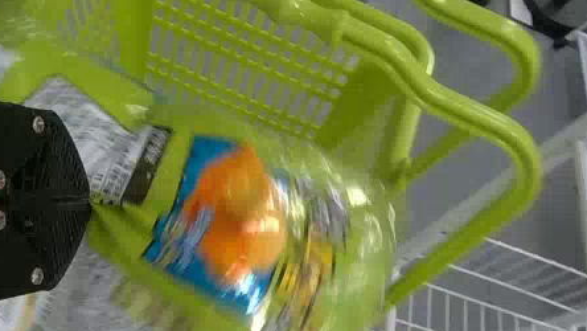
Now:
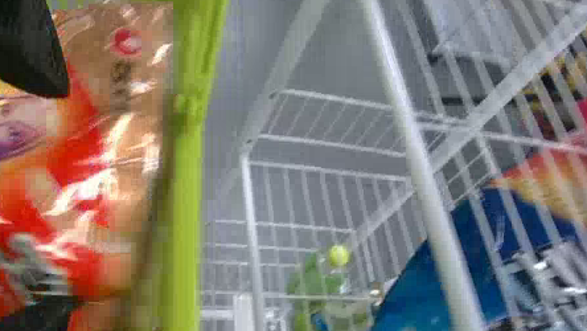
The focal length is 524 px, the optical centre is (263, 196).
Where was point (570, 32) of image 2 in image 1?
out of view
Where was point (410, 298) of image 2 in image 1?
out of view
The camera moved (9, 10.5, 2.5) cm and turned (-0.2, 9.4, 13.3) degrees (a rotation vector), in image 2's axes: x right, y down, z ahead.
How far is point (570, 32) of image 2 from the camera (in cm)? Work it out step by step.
Same point in image 1: out of view, so can't triangulate
Depth by eye ≈ 48.9 cm
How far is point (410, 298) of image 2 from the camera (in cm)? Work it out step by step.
Same point in image 1: out of view, so can't triangulate
Depth by eye ≈ 42.2 cm
